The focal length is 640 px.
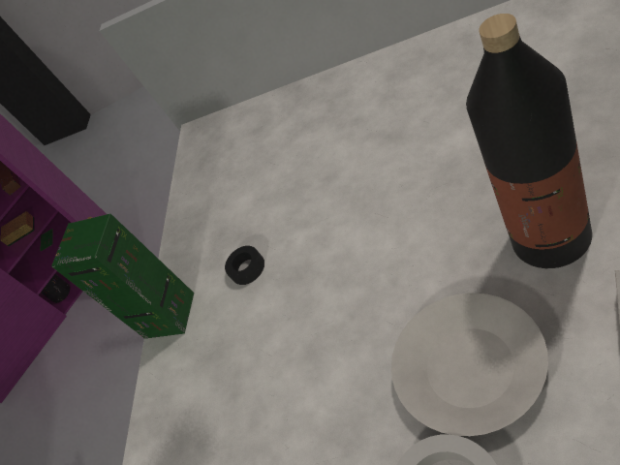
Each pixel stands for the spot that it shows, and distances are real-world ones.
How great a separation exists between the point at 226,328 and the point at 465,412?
353mm

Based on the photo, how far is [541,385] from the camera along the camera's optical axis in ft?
2.111

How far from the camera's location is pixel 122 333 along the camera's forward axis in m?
2.041

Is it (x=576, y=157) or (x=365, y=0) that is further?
(x=365, y=0)

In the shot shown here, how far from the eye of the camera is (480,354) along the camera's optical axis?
0.707m

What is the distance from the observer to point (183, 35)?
107.9cm

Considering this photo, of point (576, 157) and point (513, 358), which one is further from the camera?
point (513, 358)

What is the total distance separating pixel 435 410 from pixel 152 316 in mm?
407

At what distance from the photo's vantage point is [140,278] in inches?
33.06

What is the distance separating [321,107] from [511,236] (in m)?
0.462

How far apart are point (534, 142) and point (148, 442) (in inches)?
23.44

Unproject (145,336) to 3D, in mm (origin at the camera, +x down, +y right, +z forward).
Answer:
(154, -242, 930)

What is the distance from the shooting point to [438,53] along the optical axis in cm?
103.8

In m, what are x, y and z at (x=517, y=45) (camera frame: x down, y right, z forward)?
(-0.157, 0.173, 0.542)

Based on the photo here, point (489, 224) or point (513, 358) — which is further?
point (489, 224)

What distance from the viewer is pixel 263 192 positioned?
1.018 meters

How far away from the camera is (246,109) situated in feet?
3.844
